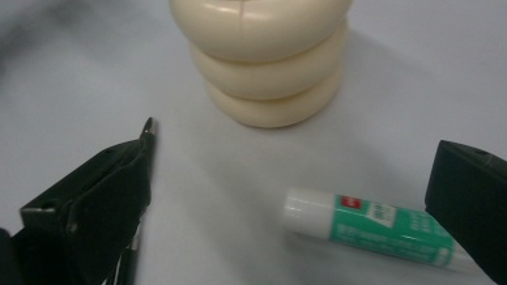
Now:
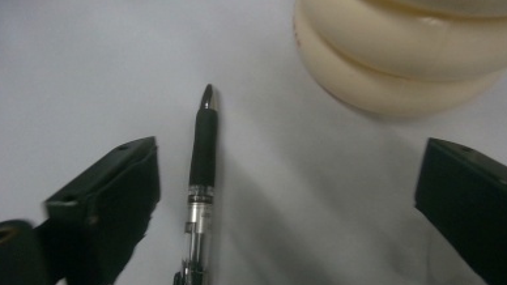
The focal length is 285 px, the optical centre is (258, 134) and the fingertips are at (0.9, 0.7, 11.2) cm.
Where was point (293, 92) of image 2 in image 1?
[207, 119]
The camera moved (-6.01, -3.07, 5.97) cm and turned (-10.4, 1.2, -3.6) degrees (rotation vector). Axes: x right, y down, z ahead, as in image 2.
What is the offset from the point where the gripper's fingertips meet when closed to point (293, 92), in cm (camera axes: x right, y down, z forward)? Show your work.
Match in image 1: (207, 119)
Lens distortion: small
Without the rotation = (207, 119) rotated by (10.4, -1.2, 3.6) degrees = (202, 62)
Parallax in x = 202 - 293 = -91 px
Pixels from centre = 202 - 258 = -56 px
Depth = (focal length * move right - pixels from centre * move ahead) / parallax = (285 * (-6.01) - (-56) * 5.97) / (-91) = (-1712.85 - (-334.32)) / (-91) = -1378.53 / (-91) = 15.1 cm
Right of the camera = (x - centre x) * depth / focal length = (293 - 258) * 15.1 / 285 = 1.9 cm
Down from the camera = (y - centre y) * depth / focal length = (92 - 134) * 15.1 / 285 = -2.2 cm
Offset = (right, down, depth) - fingertips = (1.9, -2.2, 15.1) - (0.9, 0.7, 11.2) = (1.0, -2.9, 3.9) cm
Would closing now pinch that exact spot? no
